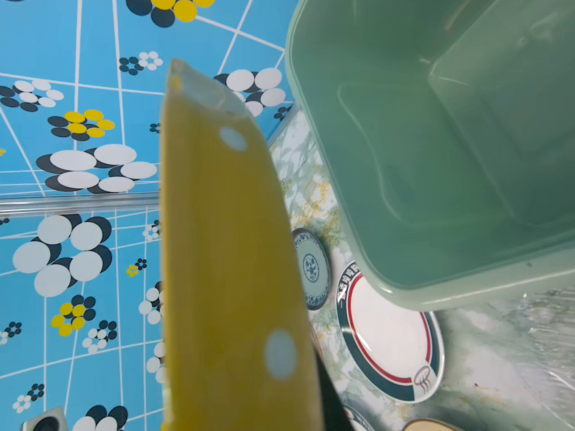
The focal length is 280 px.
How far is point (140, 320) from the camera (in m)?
0.793
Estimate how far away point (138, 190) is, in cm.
87.4
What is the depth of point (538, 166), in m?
0.255
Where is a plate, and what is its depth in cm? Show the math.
Location: (392, 337)
Edge pixels: (337, 306), (441, 375)
Apparent size = sqrt((441 - 337)^2 + (375 - 306)^2) = 125 px
Actual size: about 17.2 cm
Distance from the camera = focal length * actual size / apparent size = 280 * 17.2 / 125 = 38.5 cm
